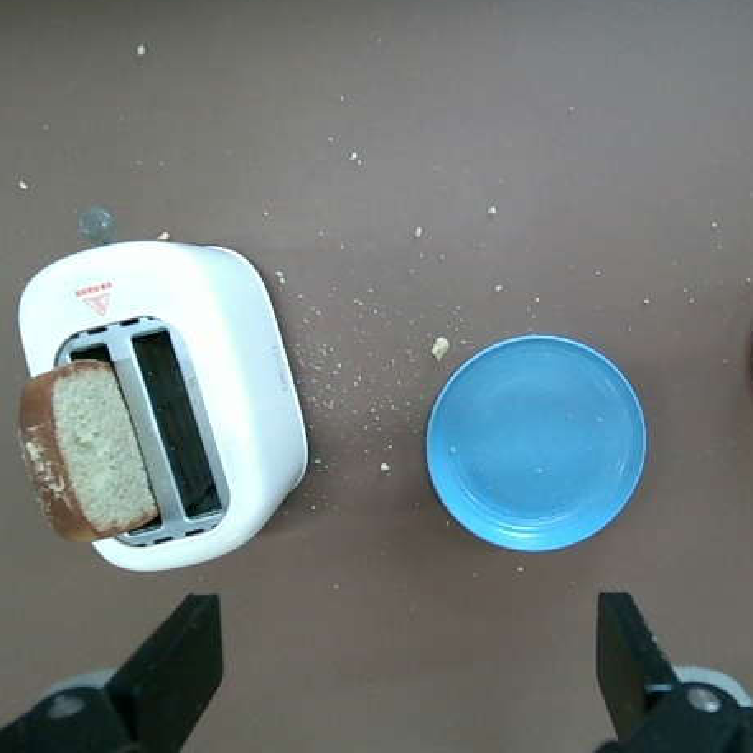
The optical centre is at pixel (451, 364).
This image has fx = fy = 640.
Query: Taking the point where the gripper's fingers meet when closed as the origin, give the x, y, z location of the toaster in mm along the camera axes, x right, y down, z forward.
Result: (-169, -96, 246)
